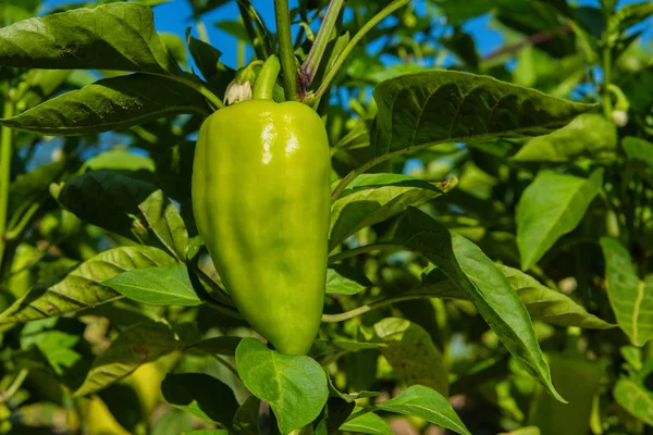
**What's the overall length of the unripe pepper seen at 267,213 (centimeters)?**
At full length, the unripe pepper seen at 267,213 measures close to 11.0 centimeters.

**How wide does the hand have to open to take the pepper stem seen at 267,79 (centimeters)?**
The breadth of the pepper stem seen at 267,79 is about 0.8 centimeters.

**Could a parallel gripper set to 3 centimeters close around the unripe pepper seen at 267,213?**
No.

